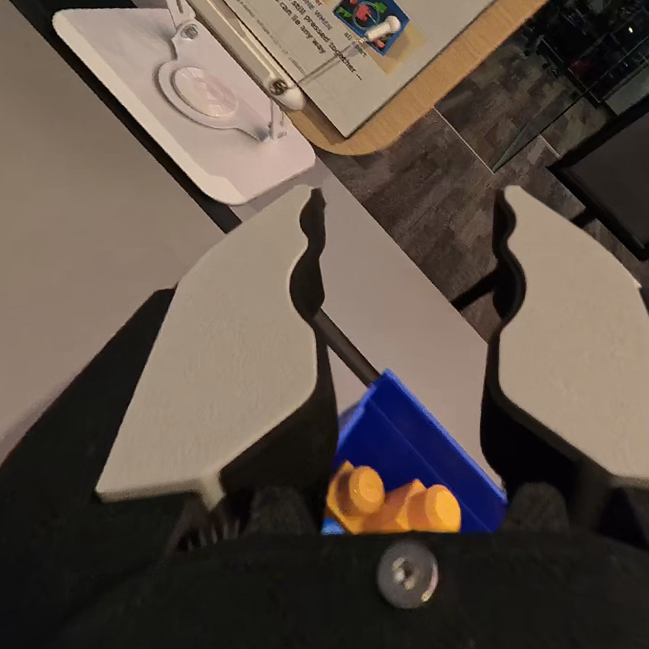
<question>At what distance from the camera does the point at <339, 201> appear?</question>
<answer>0.551 metres</answer>
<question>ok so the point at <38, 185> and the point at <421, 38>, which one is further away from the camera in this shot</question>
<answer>the point at <38, 185></answer>
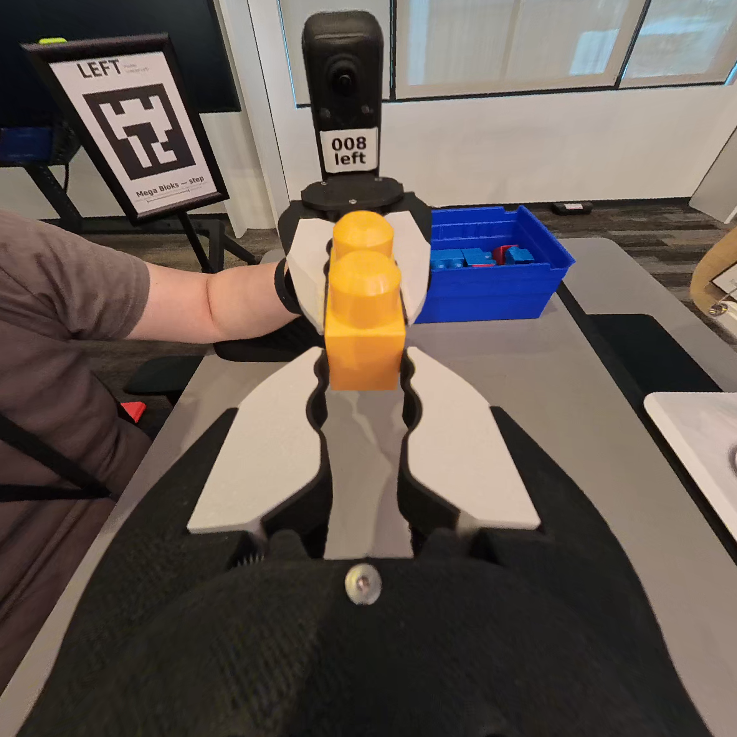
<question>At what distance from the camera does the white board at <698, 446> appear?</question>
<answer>0.329 metres</answer>
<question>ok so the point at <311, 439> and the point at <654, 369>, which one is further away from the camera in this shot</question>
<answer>the point at <654, 369></answer>
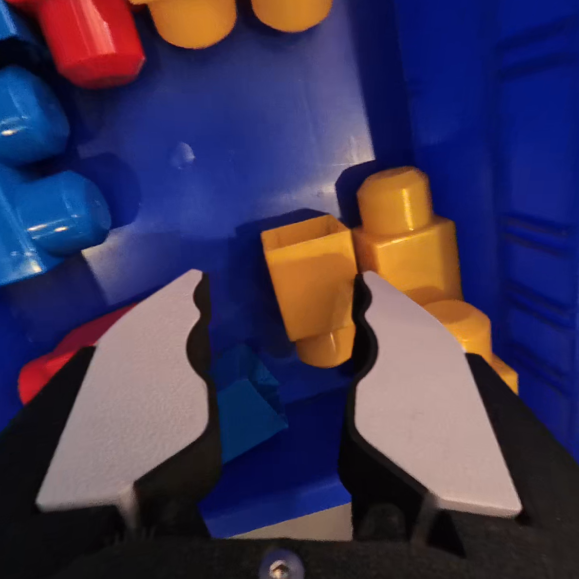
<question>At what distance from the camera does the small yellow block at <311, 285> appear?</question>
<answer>0.143 metres</answer>
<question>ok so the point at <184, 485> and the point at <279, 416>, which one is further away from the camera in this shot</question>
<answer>the point at <279, 416></answer>
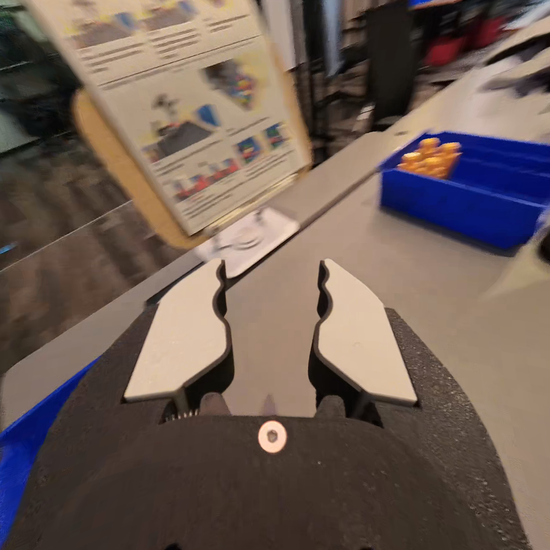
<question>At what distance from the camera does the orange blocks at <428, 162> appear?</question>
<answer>0.488 metres</answer>
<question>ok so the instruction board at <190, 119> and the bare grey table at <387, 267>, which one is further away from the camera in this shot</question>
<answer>the bare grey table</answer>
